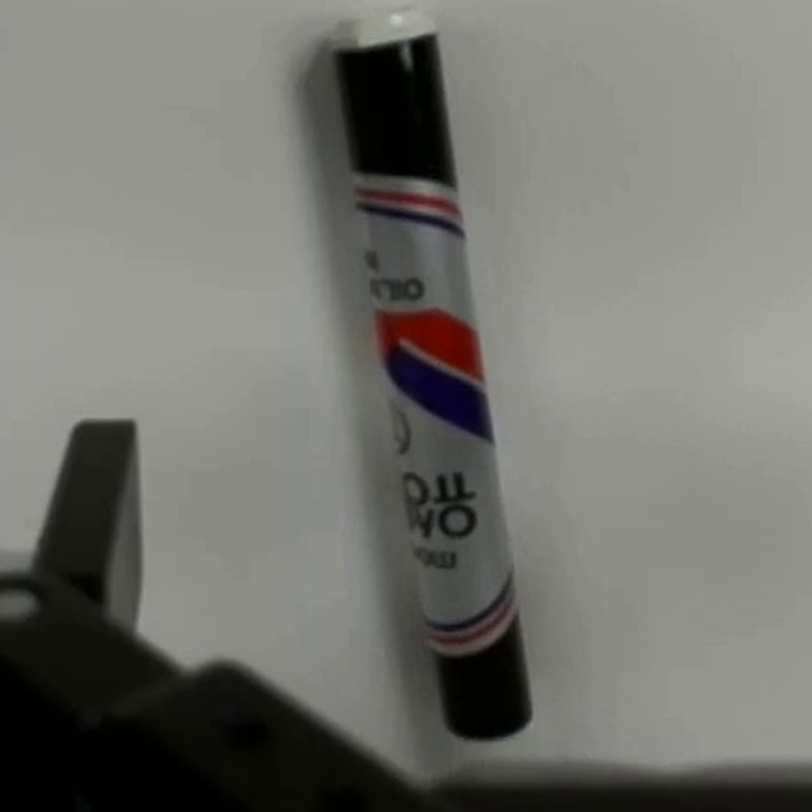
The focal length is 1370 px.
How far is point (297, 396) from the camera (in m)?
0.23
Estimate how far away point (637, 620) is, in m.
0.23
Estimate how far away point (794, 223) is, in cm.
21.4
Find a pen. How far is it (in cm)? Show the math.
Position in the image: (428, 379)
Edge pixels: (379, 11), (486, 737)
Apparent size = sqrt((486 - 379)^2 + (737 - 11)^2) = 734 px
Real size ≈ 11.9 cm
Depth = focal length * real size / apparent size = 1370 * 11.9 / 734 = 22.2 cm
